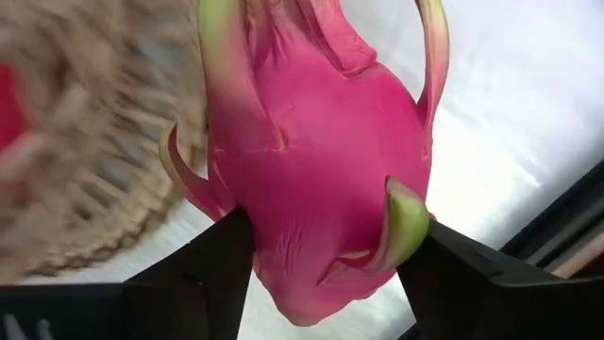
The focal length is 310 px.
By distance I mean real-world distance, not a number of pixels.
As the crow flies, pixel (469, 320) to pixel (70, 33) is twenty-one centimetres.
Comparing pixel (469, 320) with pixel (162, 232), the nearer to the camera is pixel (469, 320).
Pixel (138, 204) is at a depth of twenty centimetres.
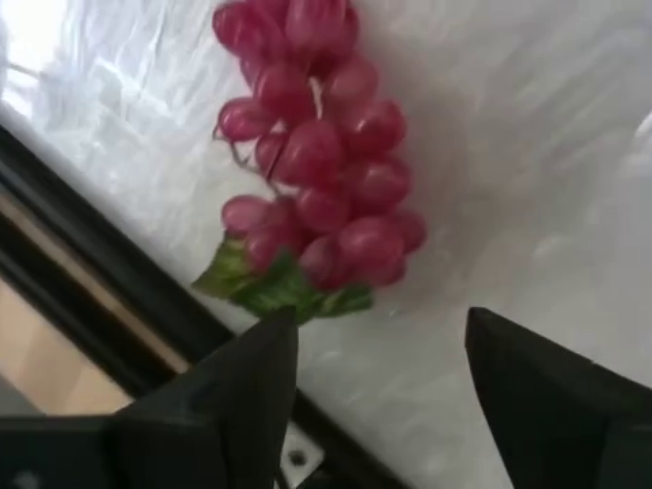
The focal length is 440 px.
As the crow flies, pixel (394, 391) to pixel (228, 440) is sixteen centimetres.
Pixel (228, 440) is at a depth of six centimetres.
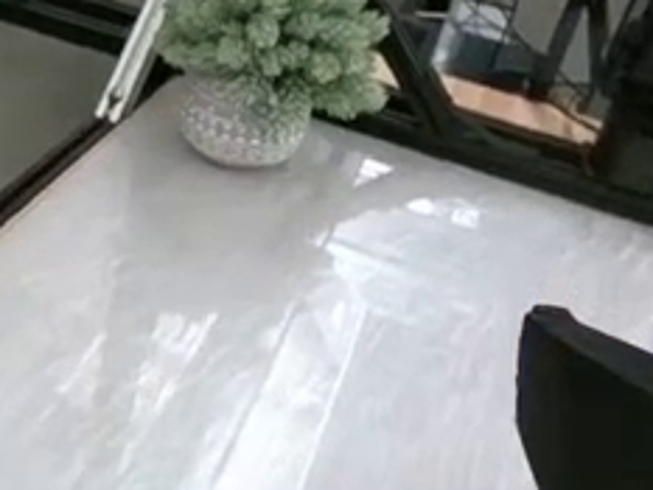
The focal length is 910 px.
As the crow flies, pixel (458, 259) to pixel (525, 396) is forty-nine centimetres.
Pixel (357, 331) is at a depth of fifty-two centimetres.
